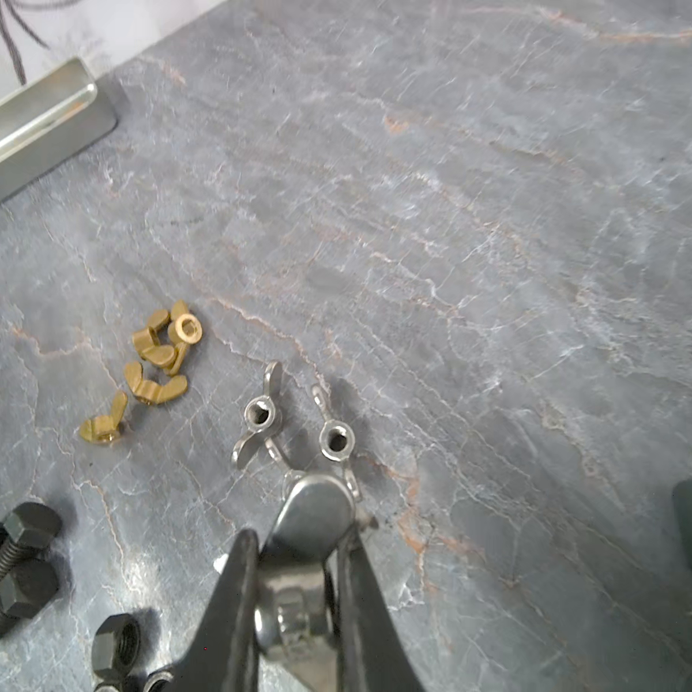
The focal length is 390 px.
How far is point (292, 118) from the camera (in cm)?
31.8
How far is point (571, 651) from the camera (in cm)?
15.3
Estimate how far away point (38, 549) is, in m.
0.22
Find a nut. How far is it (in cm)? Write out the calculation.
Position in the image: (117, 638)
Endpoints: (92, 642), (139, 652)
Apparent span = √((139 − 92)² + (652 − 642)²) = 48 px
Physical span ≈ 2.3 cm
Depth = focal length × physical span / apparent span = 390 × 2.3 / 48 = 18.7 cm
